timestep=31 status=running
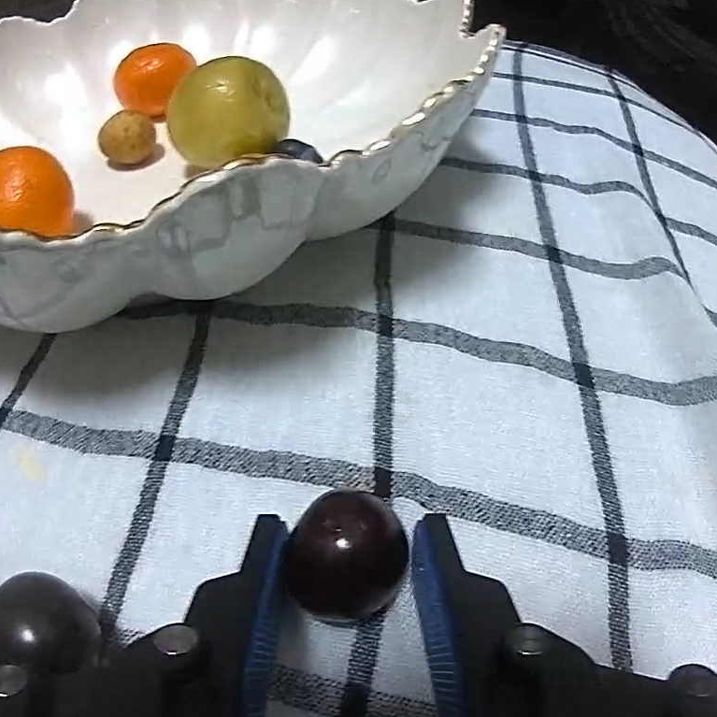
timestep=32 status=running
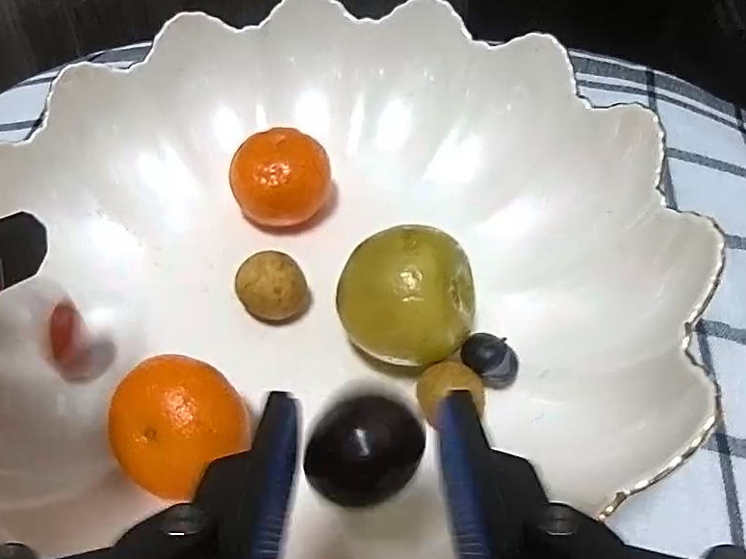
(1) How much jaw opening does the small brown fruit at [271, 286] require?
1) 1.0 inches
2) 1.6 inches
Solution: 1
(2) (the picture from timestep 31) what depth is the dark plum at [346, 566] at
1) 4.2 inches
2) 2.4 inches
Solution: 1
